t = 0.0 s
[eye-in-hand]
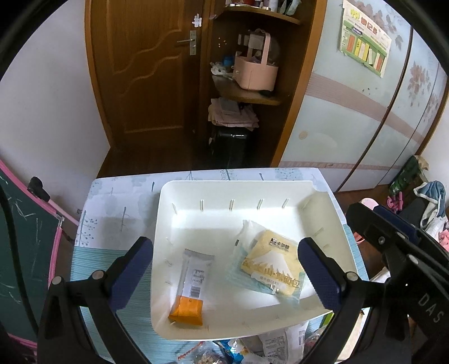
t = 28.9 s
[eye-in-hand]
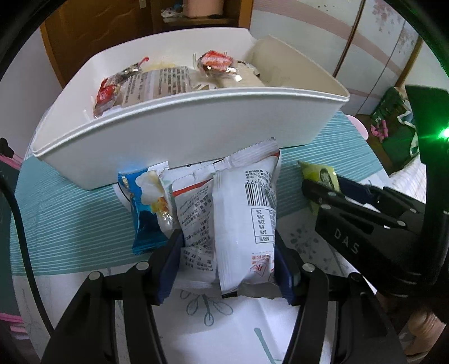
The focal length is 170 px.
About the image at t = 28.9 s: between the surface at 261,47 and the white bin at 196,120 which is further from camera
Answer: surface at 261,47
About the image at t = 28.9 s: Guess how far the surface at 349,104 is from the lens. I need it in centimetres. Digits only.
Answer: 118.4
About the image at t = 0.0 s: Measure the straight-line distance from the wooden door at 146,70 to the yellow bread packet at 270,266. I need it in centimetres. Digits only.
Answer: 132.5
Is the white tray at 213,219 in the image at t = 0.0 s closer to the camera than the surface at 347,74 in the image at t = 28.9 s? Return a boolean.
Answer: true
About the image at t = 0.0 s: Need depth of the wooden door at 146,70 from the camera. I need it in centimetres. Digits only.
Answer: 91.2
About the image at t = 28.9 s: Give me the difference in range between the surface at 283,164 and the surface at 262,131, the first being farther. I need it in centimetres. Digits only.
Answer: 3.4
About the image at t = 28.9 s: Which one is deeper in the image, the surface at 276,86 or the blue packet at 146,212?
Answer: surface at 276,86
